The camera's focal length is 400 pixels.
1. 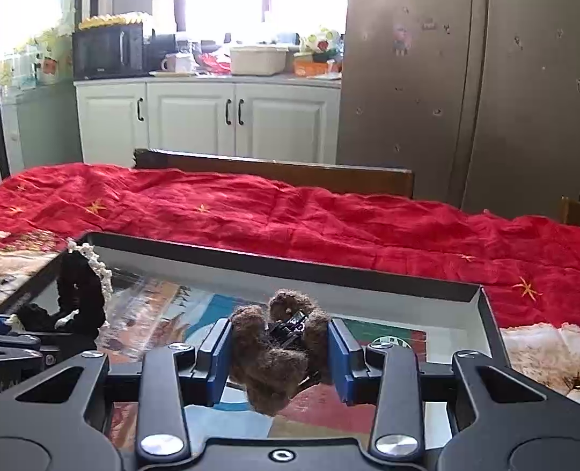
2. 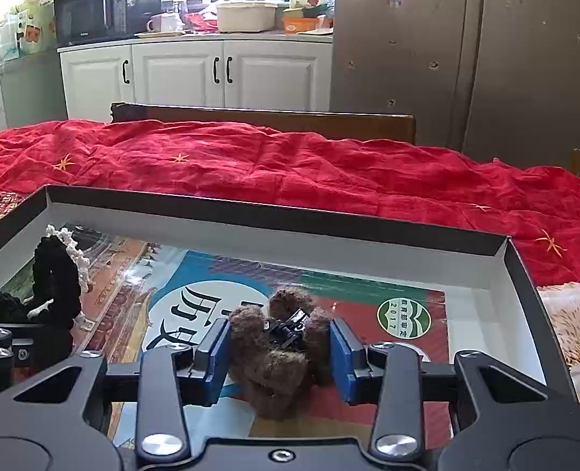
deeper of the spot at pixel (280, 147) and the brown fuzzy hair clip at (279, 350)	The spot at pixel (280, 147)
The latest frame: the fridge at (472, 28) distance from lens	98 centimeters
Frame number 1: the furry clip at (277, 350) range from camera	13 centimeters
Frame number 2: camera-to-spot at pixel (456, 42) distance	101 centimeters
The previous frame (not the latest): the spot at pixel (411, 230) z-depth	41 centimeters
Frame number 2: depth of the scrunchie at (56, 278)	17 centimeters
